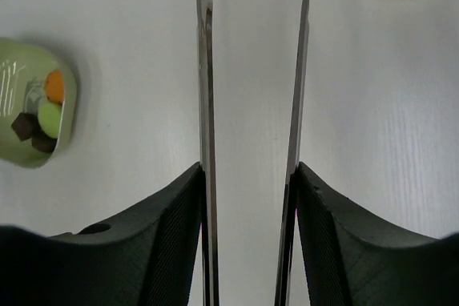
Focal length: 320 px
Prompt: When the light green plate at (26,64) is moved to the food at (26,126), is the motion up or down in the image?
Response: Down

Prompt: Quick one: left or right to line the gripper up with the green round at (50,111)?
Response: Left

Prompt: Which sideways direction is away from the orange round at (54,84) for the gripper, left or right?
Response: Right

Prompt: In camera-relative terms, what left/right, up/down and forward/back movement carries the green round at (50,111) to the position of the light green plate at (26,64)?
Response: 1.6 in to the left, 2.3 in up, 0.6 in forward

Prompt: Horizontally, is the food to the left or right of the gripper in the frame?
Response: Left

